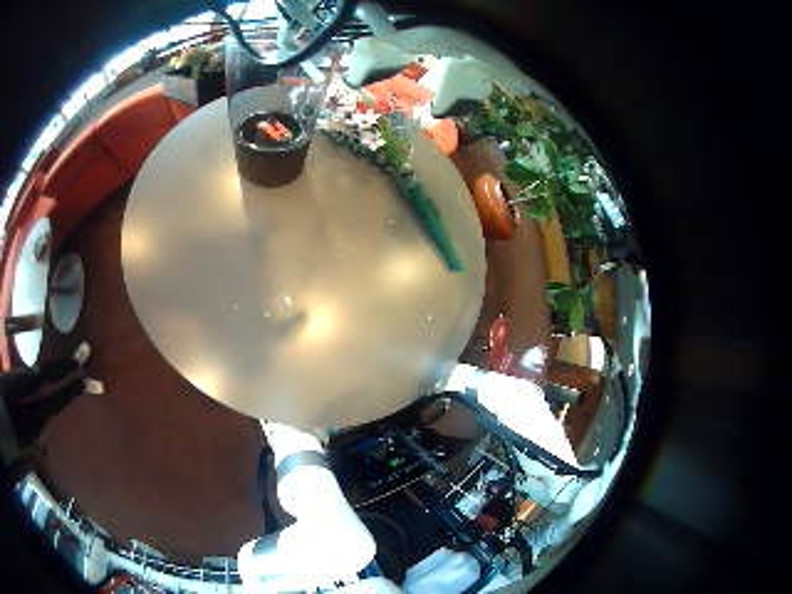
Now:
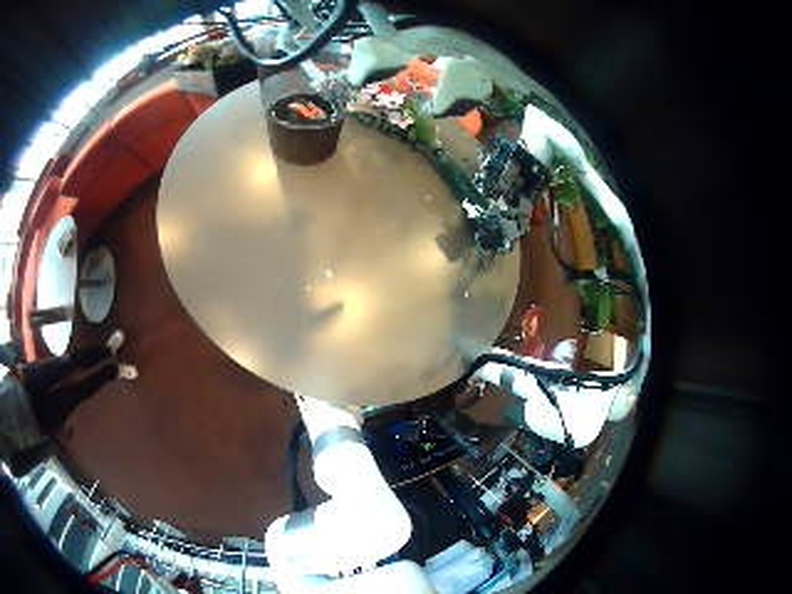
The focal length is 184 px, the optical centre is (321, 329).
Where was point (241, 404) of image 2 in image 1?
[209, 421]
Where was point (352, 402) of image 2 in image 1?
[315, 424]
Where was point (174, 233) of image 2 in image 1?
[136, 251]
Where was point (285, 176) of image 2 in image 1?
[249, 198]
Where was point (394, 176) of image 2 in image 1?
[362, 198]
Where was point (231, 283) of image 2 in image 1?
[192, 303]
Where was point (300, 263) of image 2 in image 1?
[262, 285]
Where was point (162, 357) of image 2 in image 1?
[129, 370]
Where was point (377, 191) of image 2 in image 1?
[343, 213]
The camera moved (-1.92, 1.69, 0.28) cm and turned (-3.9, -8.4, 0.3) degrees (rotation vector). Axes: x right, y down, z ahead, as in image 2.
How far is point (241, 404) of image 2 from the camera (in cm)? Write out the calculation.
In image 1: (209, 421)
Lens distortion: too large to triangulate
Depth: about 113.9 cm
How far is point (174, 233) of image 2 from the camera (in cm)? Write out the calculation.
In image 1: (136, 251)
Lens distortion: too large to triangulate
Depth: about 24.8 cm
